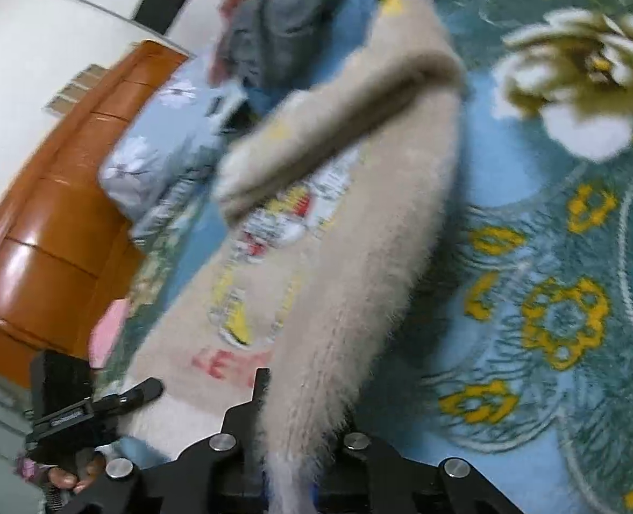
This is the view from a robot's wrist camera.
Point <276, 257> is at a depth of 26.5cm.
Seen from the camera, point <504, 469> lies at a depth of 8.9cm.
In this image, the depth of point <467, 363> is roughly 12.6cm.
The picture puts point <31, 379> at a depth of 23.2cm.
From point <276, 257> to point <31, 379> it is 29.4cm.
